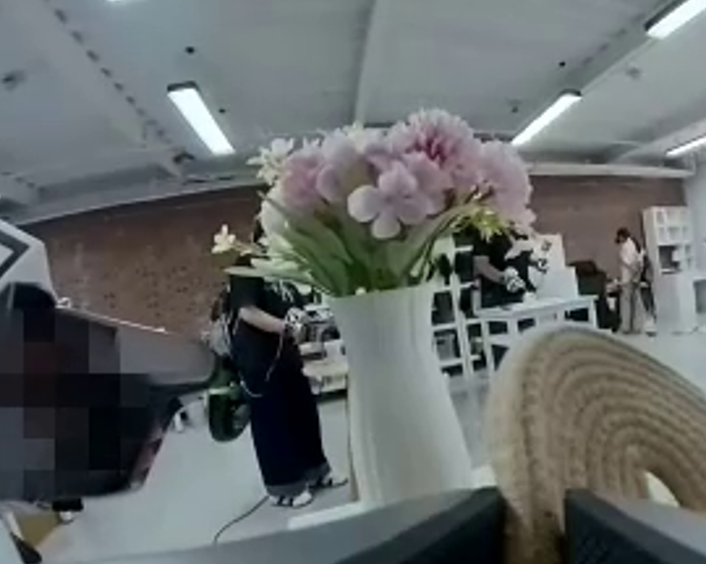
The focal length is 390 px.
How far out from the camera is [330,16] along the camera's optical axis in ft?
8.418

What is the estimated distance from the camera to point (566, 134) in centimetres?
415.2

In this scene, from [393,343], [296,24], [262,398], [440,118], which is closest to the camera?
[440,118]

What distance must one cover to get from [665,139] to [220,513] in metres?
5.514

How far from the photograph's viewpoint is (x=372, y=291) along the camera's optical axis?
0.278 meters

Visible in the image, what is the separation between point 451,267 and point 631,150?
8.954ft

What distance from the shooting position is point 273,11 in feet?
8.174

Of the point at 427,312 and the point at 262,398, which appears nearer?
the point at 427,312

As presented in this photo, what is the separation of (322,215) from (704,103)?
16.697 ft

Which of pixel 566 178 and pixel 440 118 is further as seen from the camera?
pixel 566 178

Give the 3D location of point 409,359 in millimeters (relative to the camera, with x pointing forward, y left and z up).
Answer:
(270, -36, -53)

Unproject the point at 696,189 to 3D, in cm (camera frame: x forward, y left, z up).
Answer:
(355.8, -413.0, 128.8)

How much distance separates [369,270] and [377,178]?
65mm

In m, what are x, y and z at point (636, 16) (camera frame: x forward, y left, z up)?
(2.109, -1.888, 2.103)

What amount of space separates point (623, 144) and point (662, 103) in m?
0.763

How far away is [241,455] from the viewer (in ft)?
10.379

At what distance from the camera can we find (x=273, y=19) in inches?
101.63

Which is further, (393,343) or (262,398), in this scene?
(262,398)

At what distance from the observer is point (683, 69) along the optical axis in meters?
2.549

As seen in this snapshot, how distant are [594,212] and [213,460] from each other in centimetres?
482.8

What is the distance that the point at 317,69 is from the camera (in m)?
3.235

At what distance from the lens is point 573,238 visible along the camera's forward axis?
431.3cm

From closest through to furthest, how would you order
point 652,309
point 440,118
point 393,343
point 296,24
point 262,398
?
point 440,118 < point 393,343 < point 262,398 < point 296,24 < point 652,309
